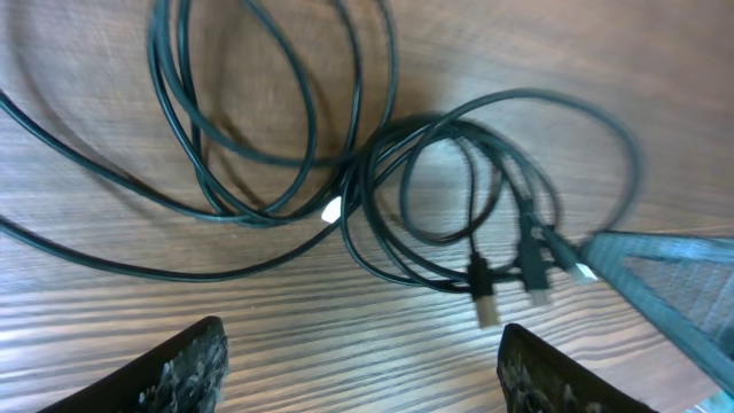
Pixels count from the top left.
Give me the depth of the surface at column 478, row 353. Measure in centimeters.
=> 28 cm
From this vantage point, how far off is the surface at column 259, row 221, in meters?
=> 0.18 m
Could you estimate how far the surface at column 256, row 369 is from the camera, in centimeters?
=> 19 cm
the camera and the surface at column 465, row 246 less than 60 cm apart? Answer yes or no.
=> Yes
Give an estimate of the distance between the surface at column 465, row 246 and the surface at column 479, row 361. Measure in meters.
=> 0.10 m
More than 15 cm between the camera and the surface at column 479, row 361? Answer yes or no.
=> Yes
